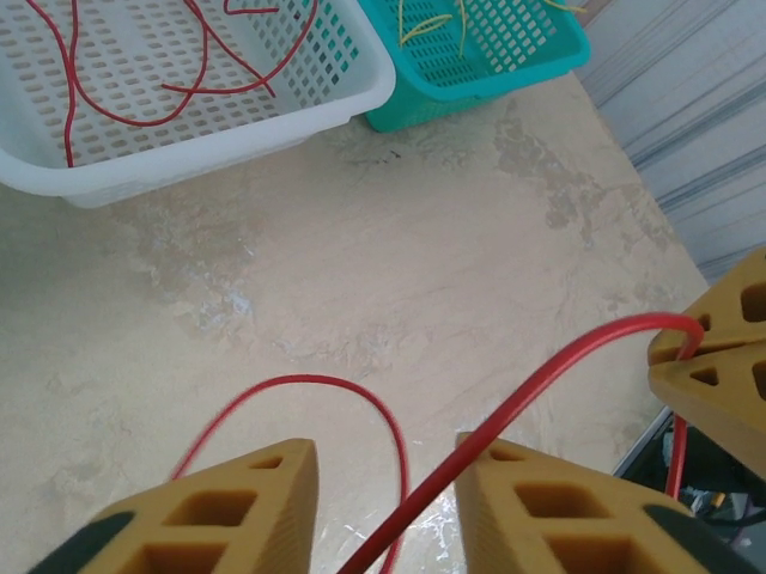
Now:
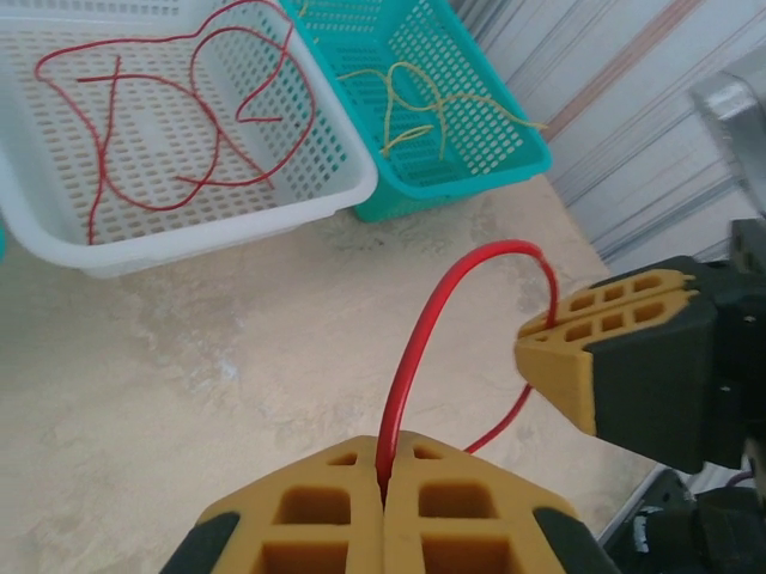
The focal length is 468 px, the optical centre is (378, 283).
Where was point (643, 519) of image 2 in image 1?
[672, 436]
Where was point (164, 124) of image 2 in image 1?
[140, 21]
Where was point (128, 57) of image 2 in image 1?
out of view
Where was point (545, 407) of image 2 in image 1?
[574, 326]
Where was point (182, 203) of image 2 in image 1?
[171, 117]
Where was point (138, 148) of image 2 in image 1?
[112, 52]
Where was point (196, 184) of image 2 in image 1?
[186, 93]
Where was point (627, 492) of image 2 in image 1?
[657, 408]
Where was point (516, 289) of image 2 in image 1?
[544, 203]
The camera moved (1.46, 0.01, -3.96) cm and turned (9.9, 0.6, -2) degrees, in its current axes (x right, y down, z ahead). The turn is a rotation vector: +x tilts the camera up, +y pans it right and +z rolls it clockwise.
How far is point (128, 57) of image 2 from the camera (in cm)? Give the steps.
In image 1: out of view, so can't triangulate
Depth ≈ 46.2 cm
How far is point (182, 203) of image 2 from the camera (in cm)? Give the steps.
In image 1: (171, 117)
Lens distortion: small
Without the rotation = (171, 117) rotated by (-9.9, -0.6, 2) degrees = (179, 196)
Disparity in y = 196 - 203 = -7 px, too small to triangulate
Depth ≈ 40.7 cm
